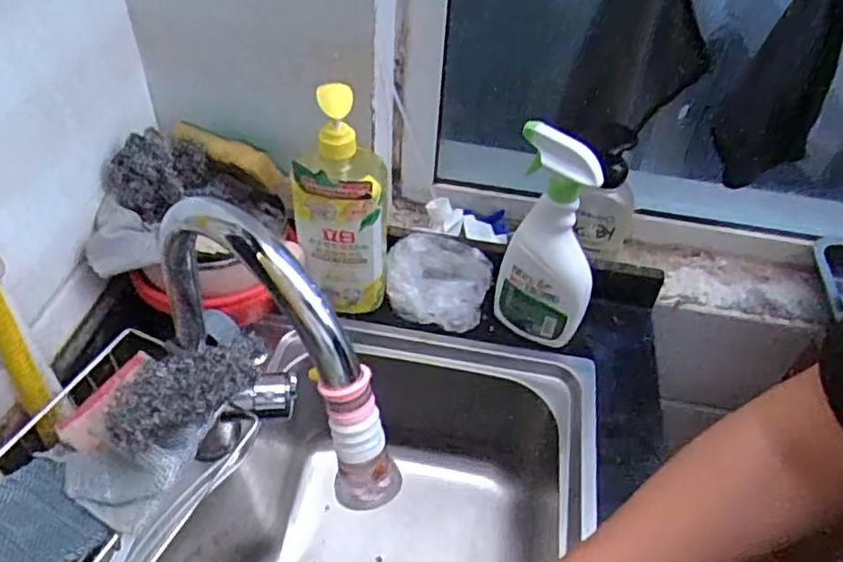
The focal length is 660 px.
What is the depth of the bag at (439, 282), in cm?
77.7
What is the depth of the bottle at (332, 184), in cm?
68.9
